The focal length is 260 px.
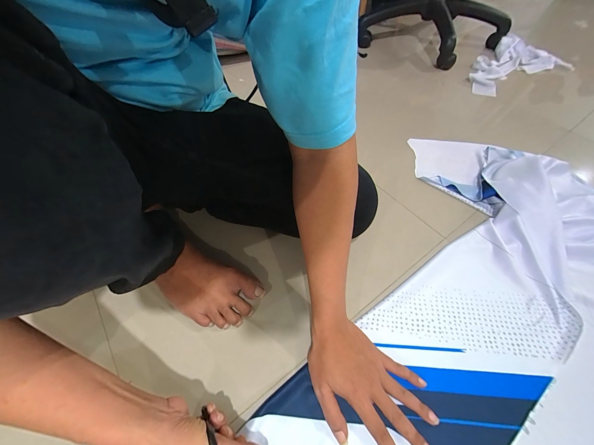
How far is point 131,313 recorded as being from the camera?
1.434 feet

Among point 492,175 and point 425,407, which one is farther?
point 492,175

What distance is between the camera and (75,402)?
0.24 metres

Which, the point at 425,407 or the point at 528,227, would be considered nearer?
the point at 425,407

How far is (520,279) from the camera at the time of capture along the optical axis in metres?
0.46

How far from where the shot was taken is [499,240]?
0.49 metres

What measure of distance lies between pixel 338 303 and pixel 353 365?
84mm

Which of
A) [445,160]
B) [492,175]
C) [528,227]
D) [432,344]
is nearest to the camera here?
[432,344]

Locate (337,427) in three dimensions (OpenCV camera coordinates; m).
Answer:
(0.052, 0.268, 0.334)

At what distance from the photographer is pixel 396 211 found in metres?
0.57

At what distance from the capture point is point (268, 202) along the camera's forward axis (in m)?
0.45

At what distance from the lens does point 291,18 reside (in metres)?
0.21

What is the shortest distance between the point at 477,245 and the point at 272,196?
41.3 cm

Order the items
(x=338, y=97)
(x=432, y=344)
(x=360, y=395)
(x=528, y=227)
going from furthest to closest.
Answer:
(x=528, y=227), (x=432, y=344), (x=360, y=395), (x=338, y=97)

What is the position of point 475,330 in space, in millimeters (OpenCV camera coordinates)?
(290, 176, 417)

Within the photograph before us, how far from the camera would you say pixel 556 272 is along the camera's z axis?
0.46m

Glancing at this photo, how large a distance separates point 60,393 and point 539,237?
28.93 inches

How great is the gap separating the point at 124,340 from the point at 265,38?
1.547 ft

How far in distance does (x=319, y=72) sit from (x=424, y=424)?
44.6 centimetres

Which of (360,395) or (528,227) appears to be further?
(528,227)

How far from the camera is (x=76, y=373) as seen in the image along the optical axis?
26.1 cm

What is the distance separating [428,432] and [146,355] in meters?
0.42

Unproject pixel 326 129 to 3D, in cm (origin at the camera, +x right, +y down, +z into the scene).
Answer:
(3.3, -10.3, 28.3)
